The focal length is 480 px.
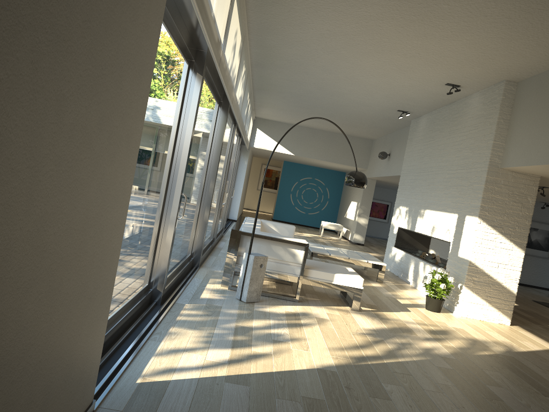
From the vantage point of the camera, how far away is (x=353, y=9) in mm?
4706

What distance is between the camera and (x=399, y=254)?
8832mm

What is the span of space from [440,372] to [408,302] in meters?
2.69

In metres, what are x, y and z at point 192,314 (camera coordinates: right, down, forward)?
(-0.69, 0.96, 3.99)

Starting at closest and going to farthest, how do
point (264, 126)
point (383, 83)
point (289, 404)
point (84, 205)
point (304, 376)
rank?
point (84, 205) → point (289, 404) → point (304, 376) → point (383, 83) → point (264, 126)

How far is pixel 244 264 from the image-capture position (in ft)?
15.6

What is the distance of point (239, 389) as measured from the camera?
8.91 ft

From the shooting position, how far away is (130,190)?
214cm

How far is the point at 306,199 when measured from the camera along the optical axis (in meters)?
17.1

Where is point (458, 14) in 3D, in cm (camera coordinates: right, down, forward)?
(169, -170, 436)

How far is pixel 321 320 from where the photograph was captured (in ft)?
15.0

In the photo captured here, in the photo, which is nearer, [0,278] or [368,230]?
[0,278]

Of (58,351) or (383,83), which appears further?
(383,83)

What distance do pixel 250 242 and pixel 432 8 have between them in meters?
2.77

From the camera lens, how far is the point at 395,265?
8.96 m

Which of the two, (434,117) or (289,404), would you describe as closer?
(289,404)

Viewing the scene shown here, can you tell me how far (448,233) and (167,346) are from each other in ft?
16.1

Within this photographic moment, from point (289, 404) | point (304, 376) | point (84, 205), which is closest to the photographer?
point (84, 205)

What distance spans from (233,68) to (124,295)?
3.00 meters

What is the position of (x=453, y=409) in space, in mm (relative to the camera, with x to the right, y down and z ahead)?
(1139, 1331, 3028)

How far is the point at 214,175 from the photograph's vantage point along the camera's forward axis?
5964mm

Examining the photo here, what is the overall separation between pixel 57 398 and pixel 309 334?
2621 mm

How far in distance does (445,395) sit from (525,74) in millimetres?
4127
